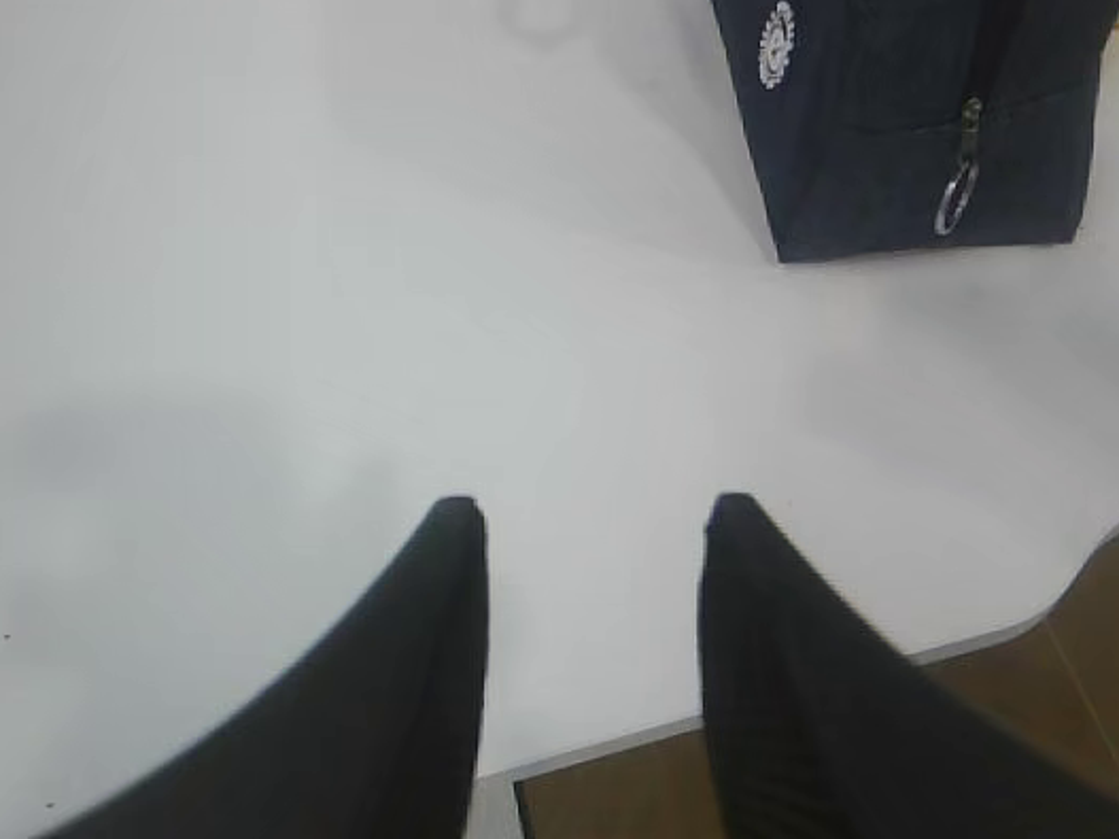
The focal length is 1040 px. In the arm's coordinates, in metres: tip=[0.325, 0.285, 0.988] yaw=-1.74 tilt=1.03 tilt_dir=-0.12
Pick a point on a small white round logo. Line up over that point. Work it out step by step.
Small white round logo: pixel (780, 30)
Where the gripper would land: below the picture
Gap right in the picture: about 0.067 m
Gap up in the picture: about 0.301 m
Picture right, in the arm's axes = (cos(yaw), sin(yaw)) = (cos(-1.74), sin(-1.74)) = (-0.168, -0.986)
Picture up, in the arm's axes = (-sin(yaw), cos(yaw)) = (0.986, -0.168)
Move = gap right * picture right + gap up * picture up = 0.067 * (-0.168, -0.986) + 0.301 * (0.986, -0.168) = (0.286, -0.117) m
New position = tip + move = (0.325, 0.285) + (0.286, -0.117) = (0.611, 0.168) m
Distance to move = sqrt(0.286^2 + (-0.117)^2) = 0.309 m
Already lined up (within 0.02 m)? 0.309 >= 0.02, so no
